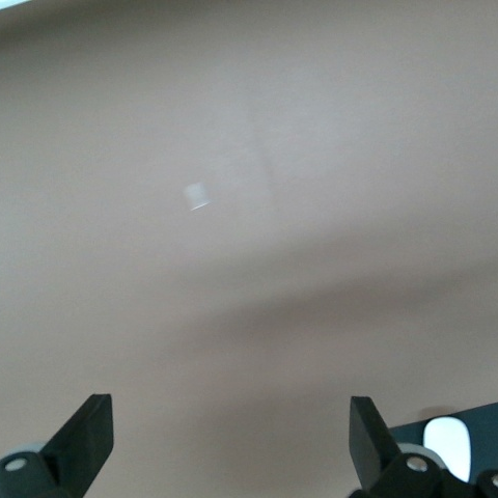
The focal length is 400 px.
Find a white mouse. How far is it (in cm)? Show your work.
Position in the image: (446, 445)
Opposite edges: (427, 448), (470, 448)
Apparent span = 470 − 427 = 43 px
Actual span ≈ 5.7 cm
Depth = focal length × actual span ÷ apparent span = 400 × 5.7 ÷ 43 = 53.0 cm
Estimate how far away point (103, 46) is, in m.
0.492
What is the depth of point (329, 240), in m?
0.517
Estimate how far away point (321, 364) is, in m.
0.545
